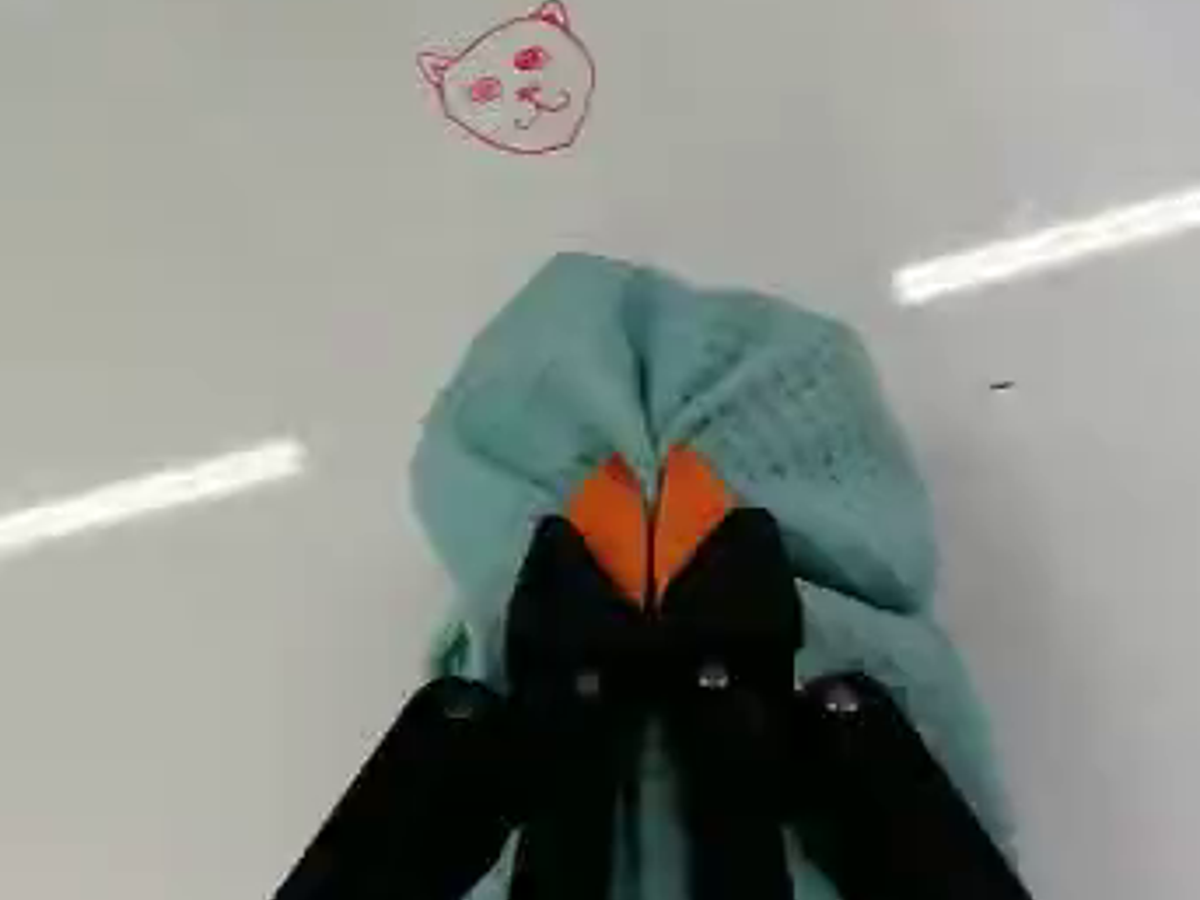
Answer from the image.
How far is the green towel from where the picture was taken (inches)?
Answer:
The green towel sits about 7.1 inches away.
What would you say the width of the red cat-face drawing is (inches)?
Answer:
I'd say 2.7 inches.
